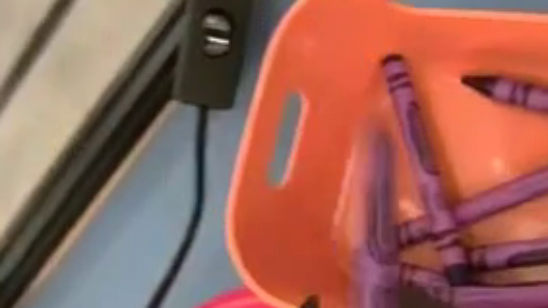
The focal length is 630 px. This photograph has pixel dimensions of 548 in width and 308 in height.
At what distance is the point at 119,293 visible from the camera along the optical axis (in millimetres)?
297

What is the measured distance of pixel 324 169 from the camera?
0.758 feet

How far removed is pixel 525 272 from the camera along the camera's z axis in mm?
201

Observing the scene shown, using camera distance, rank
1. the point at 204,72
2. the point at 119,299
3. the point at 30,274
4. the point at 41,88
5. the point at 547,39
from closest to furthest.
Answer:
the point at 547,39 → the point at 204,72 → the point at 119,299 → the point at 30,274 → the point at 41,88

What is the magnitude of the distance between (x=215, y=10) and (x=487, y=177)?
127mm

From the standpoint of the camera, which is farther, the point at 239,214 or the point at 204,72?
the point at 204,72

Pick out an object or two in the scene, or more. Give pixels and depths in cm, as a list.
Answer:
- orange tray (547,202): 20.6 cm

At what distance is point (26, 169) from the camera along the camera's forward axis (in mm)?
1572

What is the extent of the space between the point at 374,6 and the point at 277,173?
0.067 metres

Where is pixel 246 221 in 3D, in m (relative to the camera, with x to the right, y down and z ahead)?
(-0.009, 0.022, 0.203)

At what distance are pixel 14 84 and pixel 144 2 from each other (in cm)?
46.0

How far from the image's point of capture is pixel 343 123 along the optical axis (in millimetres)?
234

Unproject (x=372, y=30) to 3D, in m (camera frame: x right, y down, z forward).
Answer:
(0.033, -0.041, 0.213)

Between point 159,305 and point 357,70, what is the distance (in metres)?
0.139

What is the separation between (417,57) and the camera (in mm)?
227

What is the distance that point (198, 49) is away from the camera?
26.0cm

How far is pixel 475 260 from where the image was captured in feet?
0.667

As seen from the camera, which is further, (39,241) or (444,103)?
(39,241)
